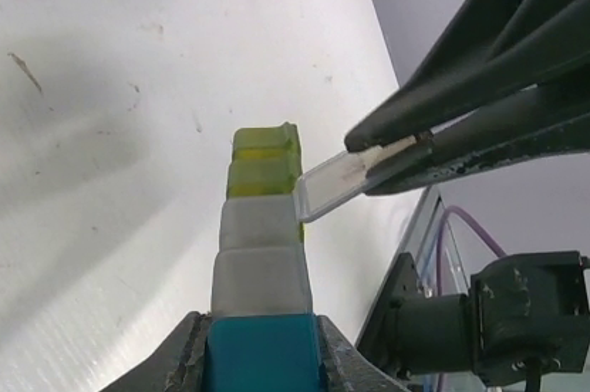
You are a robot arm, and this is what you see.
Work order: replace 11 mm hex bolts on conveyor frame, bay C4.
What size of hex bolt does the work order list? The work order lists 11 mm hex bolts.
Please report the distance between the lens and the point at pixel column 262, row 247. approx. 14.1cm
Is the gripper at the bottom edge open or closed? Closed around an object
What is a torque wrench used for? A torque wrench is used to tighten a bolt or nut to a set amount of turning force.
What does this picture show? It shows robot grippers working over a scuffed white surface, with a row of coloured plastic segments and a small see-through piece.
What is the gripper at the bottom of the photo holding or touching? The teal end of a segmented plastic object
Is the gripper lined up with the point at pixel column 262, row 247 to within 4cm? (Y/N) Y
